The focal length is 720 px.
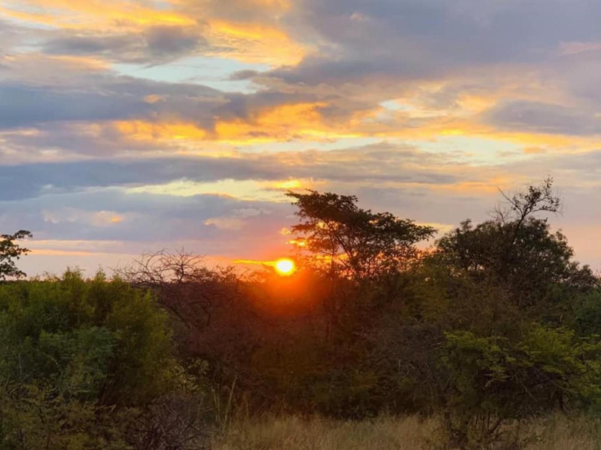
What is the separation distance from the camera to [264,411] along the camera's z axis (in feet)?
50.4

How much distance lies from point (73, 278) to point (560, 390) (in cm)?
715

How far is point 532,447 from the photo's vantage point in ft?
35.9

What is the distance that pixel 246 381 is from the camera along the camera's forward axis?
614 inches

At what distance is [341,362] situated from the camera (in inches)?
684

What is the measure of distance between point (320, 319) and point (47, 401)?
11202 millimetres

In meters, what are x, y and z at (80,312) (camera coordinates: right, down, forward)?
(-2.59, 1.03, 8.48)

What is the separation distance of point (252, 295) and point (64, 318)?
27.8 feet

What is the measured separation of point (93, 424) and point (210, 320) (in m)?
8.25

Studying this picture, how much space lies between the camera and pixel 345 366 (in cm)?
1734

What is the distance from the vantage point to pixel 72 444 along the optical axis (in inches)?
284

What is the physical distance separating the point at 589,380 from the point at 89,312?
731 centimetres

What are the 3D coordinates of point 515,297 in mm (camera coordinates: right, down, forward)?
(5427, 1825, 18203)

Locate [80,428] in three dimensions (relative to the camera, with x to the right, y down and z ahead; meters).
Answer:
(-2.29, 2.13, 7.54)

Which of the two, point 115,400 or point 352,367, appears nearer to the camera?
point 115,400

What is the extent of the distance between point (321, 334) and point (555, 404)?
692 centimetres

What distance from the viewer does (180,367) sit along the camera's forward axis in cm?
1341

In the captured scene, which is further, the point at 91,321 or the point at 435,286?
the point at 435,286

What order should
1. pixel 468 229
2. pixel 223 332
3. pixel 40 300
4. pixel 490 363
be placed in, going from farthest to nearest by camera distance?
1. pixel 468 229
2. pixel 223 332
3. pixel 490 363
4. pixel 40 300

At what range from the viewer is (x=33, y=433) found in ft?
23.0

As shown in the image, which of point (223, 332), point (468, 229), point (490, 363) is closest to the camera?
point (490, 363)

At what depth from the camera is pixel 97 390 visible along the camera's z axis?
8219 mm
